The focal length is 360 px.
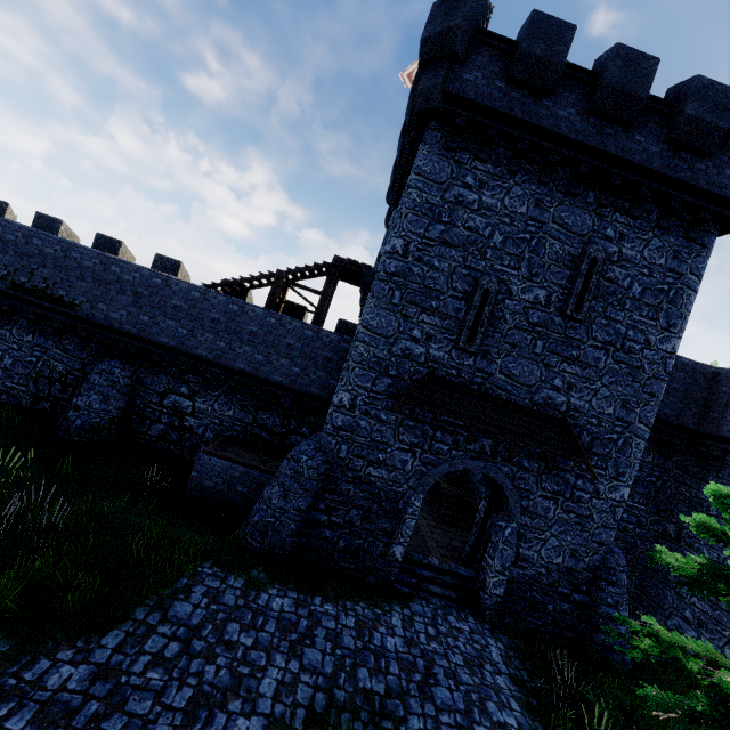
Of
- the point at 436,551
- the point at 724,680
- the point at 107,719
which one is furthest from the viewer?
the point at 436,551

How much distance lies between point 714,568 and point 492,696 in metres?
6.29

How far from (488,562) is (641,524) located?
25.3ft

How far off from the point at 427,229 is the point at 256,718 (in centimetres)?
1167

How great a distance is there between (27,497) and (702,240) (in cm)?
2049

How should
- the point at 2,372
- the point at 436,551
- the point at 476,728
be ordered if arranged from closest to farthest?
the point at 476,728, the point at 436,551, the point at 2,372

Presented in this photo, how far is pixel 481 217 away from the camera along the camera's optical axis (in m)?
11.2

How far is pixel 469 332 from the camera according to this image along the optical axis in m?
11.1

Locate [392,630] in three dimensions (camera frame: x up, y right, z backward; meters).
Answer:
(-6.45, 0.68, -8.88)

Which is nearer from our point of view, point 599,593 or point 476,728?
point 476,728

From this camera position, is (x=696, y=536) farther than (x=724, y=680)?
Yes

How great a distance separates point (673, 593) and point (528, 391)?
33.0 feet

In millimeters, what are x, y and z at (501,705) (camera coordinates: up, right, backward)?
(-7160, 2866, -7676)

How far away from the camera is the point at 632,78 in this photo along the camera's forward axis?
405 inches

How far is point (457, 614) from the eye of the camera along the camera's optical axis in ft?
35.0

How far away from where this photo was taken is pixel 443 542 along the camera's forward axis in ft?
45.9

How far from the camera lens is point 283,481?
10.7 metres

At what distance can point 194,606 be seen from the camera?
7.40 meters

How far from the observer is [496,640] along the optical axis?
10.1m

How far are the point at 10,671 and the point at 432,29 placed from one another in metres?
16.8

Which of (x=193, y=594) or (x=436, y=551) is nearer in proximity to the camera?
(x=193, y=594)

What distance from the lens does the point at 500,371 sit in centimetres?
1129

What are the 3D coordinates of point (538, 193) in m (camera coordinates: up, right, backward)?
(5.29, 5.37, -11.26)
